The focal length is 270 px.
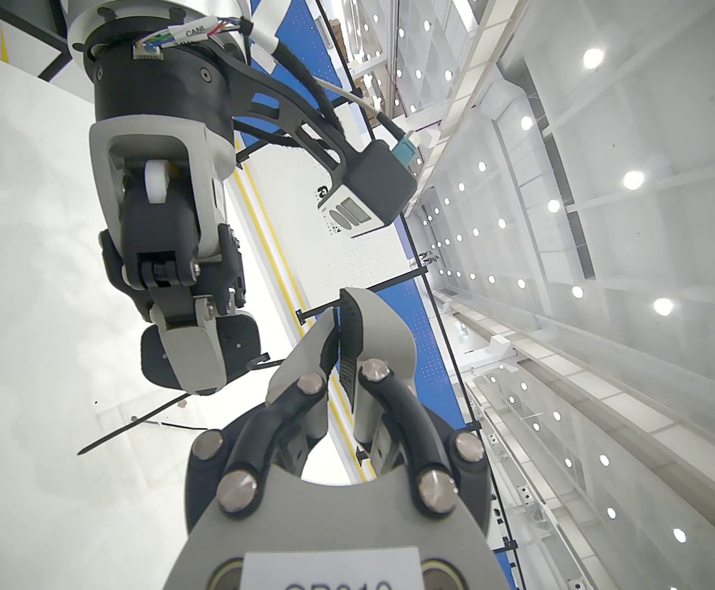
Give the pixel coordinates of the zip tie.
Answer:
(142, 421)

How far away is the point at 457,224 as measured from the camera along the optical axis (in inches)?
194.73

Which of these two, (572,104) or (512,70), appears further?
(512,70)

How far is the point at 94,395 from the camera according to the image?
24.0 centimetres

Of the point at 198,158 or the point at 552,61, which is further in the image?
the point at 552,61

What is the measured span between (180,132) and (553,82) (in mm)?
3278

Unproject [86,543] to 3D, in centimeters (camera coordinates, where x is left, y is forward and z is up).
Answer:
(20.6, 18.5, -20.7)

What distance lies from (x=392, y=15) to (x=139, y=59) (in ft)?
16.123

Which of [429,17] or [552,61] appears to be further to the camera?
[429,17]

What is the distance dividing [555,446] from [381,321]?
5861mm

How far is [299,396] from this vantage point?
0.078 meters

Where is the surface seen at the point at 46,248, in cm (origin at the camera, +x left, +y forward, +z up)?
(28.4, 24.1, 2.9)

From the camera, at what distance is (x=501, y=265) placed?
13.755ft

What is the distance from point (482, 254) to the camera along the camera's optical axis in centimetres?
454.6

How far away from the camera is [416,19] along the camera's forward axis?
326.7 cm

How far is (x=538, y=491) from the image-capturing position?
4.006 m

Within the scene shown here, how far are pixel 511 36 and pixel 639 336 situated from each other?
121.55 inches

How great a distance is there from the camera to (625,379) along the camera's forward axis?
2683 mm
